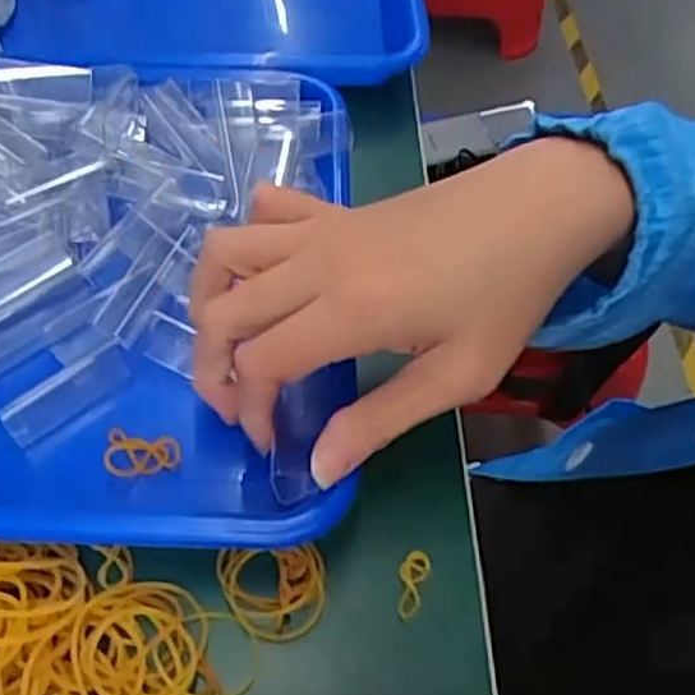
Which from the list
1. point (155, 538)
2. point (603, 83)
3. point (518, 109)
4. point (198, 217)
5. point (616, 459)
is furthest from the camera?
point (603, 83)

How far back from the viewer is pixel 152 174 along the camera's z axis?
0.347m

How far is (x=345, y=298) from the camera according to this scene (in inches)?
9.67

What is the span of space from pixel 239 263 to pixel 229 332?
0.97 inches

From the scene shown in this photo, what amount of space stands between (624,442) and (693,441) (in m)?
0.053

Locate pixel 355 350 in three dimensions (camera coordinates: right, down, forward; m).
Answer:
(0.002, 0.001, 0.251)

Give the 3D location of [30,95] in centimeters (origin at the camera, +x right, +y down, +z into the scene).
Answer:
(-14.4, -11.4, 34.7)

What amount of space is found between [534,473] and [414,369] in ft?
0.692

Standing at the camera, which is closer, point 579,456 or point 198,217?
point 198,217

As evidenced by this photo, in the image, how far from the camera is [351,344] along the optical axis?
0.250 meters

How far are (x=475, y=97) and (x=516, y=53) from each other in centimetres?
13.3

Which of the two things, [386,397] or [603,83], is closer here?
[386,397]

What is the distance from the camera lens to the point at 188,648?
253 millimetres

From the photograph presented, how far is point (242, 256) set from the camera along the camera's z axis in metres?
0.270

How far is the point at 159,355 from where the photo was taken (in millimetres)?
318

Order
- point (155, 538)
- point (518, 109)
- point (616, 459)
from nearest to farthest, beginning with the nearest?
point (155, 538)
point (616, 459)
point (518, 109)

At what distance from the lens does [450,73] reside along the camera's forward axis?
5.294 feet

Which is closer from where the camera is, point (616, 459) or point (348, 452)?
point (348, 452)

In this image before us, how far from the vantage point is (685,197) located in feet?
0.868

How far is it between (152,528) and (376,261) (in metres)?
0.113

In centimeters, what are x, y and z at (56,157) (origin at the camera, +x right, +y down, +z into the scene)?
(-12.9, -8.4, 34.0)

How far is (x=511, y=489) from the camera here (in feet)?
1.492

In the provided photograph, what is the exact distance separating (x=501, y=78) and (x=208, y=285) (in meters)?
1.556
